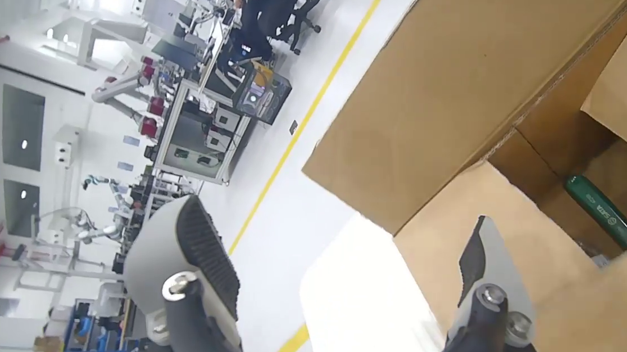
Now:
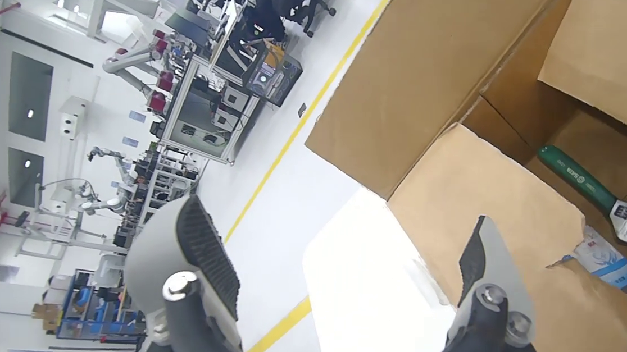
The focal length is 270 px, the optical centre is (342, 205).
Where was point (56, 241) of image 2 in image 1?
[54, 272]
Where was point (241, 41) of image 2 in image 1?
[230, 62]
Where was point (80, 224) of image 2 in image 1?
[78, 254]
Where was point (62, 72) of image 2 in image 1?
[54, 102]
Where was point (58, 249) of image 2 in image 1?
[56, 280]
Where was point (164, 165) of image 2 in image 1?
[159, 189]
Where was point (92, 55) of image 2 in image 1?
[83, 83]
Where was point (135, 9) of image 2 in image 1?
[124, 35]
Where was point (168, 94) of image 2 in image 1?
[160, 119]
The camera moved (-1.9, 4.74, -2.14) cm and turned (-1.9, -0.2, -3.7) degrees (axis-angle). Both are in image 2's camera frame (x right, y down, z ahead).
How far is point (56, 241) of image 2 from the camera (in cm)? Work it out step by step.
Same point in image 1: (54, 272)
Lens distortion: too large to triangulate
Estimated depth ~ 418.6 cm
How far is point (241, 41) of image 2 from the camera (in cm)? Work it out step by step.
Same point in image 1: (230, 62)
Lens distortion: small
Corrected for the turn = (230, 62) rotated by (1.9, 0.2, 3.7) degrees = (239, 43)
Disparity in x = 239 - 241 = -2 px, too small to triangulate
Estimated depth ~ 269.2 cm
